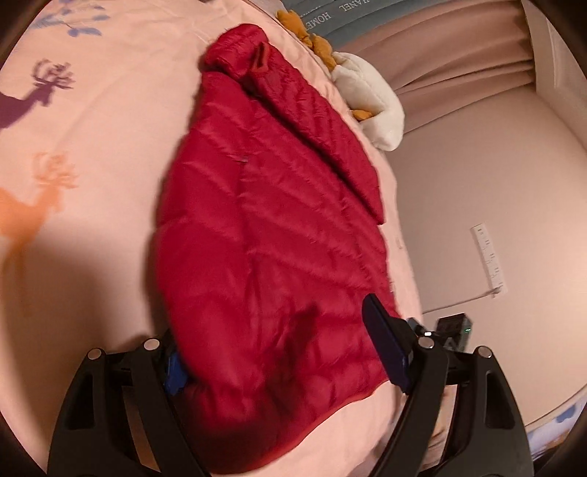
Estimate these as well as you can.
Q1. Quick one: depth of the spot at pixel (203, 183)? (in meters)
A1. 0.114 meters

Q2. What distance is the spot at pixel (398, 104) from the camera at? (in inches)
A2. 30.8 inches

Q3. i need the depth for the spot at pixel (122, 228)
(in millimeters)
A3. 87 millimeters

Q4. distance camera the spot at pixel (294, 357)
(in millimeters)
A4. 118 millimeters

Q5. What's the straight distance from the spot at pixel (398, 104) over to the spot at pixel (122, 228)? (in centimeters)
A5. 106.4 centimeters

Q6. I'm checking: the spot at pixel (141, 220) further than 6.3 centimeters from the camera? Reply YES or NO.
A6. YES

